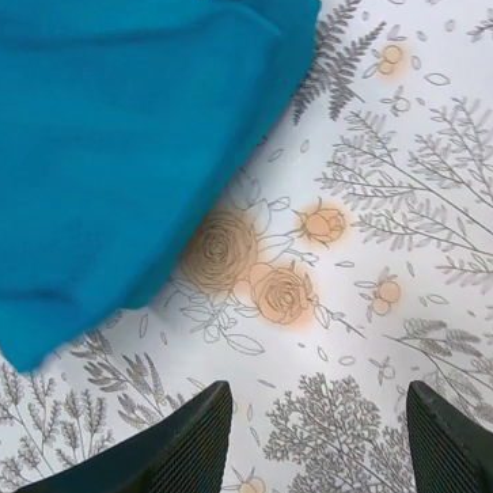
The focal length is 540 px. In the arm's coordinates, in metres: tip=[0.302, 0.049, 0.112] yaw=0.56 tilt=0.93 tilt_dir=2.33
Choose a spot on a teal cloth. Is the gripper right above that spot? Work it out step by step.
Teal cloth: pixel (69, 128)
Spot straight below the gripper: (377, 371)
Gap right in the picture ≈ -0.110 m
Gap up in the picture ≈ 0.097 m
Picture right, in the arm's axes = (cos(yaw), sin(yaw)) = (cos(0.56), sin(0.56)) = (0.847, 0.531)
Picture up, in the arm's axes = (-sin(yaw), cos(yaw)) = (-0.531, 0.847)
Move = gap right * picture right + gap up * picture up = -0.110 * (0.847, 0.531) + 0.097 * (-0.531, 0.847) = (-0.145, 0.024) m
Target = tip + move = (0.302, 0.049) + (-0.145, 0.024) = (0.157, 0.073) m
Distance to move = sqrt((-0.145)^2 + 0.024^2) = 0.147 m
Lined up (within 0.02 m)? 0.147 >= 0.02, so no
